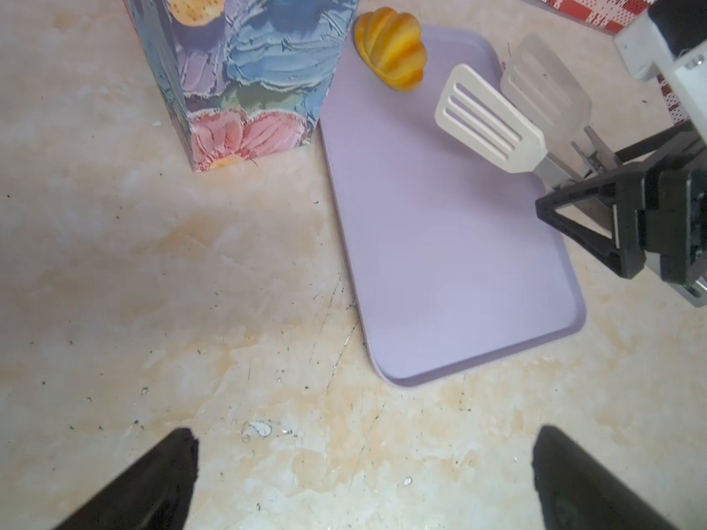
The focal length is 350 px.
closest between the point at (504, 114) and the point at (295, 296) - The point at (504, 114)
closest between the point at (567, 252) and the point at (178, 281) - The point at (178, 281)
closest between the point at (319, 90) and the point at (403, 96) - The point at (319, 90)
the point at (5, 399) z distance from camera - 22 centimeters
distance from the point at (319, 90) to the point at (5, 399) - 28 centimeters
